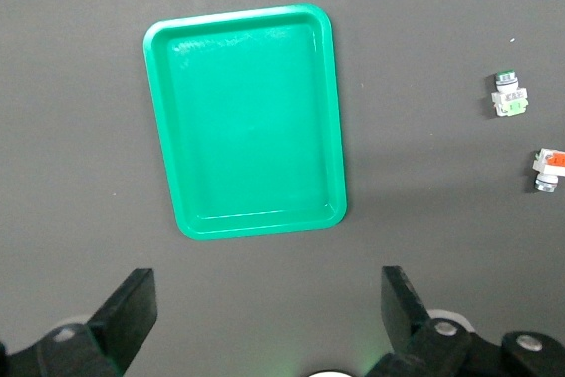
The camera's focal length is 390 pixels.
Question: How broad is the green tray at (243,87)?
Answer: 0.262 m

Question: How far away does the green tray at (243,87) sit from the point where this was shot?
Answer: 0.578 m

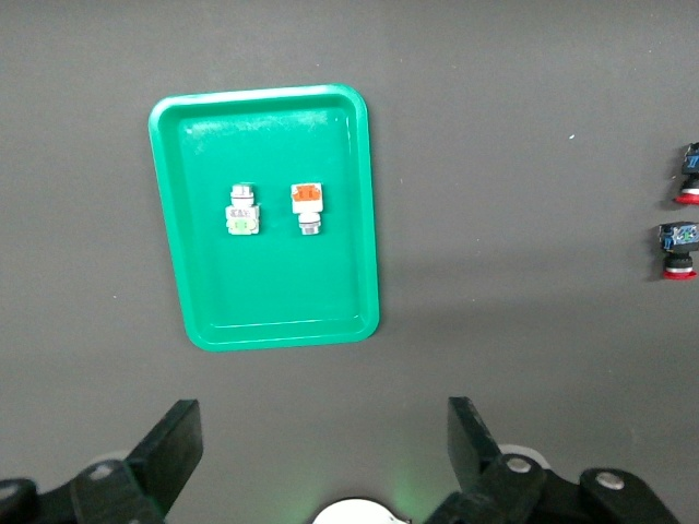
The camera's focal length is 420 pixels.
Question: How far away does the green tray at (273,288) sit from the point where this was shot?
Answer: 0.591 m

